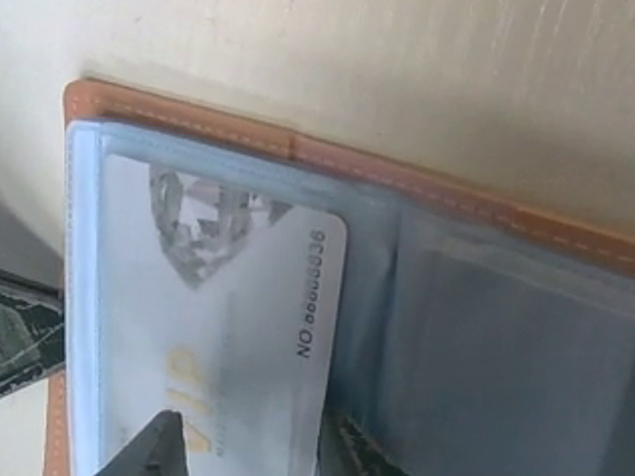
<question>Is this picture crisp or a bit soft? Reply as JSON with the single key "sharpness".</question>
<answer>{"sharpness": "a bit soft"}</answer>
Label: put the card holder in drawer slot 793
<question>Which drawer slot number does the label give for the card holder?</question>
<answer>slot 793</answer>
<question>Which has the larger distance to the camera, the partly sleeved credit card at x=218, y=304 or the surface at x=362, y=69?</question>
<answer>the partly sleeved credit card at x=218, y=304</answer>
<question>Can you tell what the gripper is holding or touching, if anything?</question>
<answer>The dark gripper tips at the bottom are over the card in its clear sleeve, but it isn't clear whether they are touching or holding it.</answer>
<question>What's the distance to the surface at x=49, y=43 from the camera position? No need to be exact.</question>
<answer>171 millimetres</answer>
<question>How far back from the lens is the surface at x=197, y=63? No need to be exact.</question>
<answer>149 millimetres</answer>
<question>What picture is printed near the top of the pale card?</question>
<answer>a grey faceted diamond</answer>
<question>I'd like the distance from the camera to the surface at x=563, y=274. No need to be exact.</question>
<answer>117 millimetres</answer>
